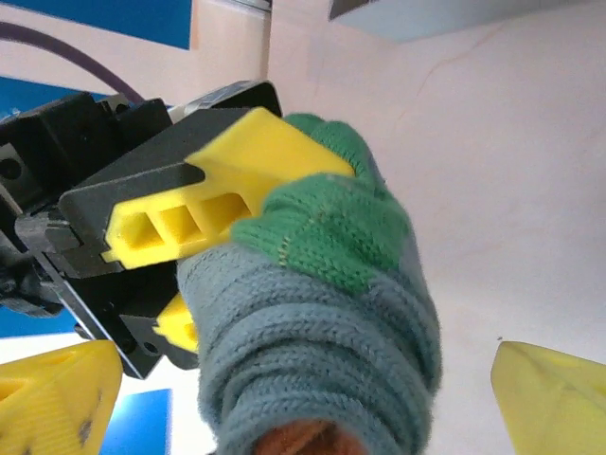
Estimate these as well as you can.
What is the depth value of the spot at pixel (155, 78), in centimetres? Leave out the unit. 67.1
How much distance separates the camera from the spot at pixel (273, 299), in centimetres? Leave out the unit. 6.3
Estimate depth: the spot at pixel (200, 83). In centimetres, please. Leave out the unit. 70.9
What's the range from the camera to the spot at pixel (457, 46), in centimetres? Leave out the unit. 30.6
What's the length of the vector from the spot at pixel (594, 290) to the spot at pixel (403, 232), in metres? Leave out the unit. 0.210
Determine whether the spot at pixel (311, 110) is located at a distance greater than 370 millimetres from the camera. yes
